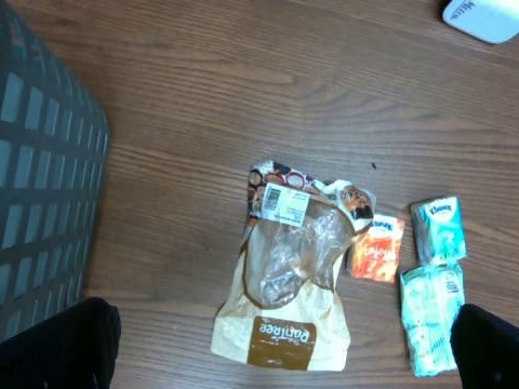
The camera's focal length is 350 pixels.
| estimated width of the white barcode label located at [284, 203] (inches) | 1.9 |
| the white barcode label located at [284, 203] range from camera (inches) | 14.9 |
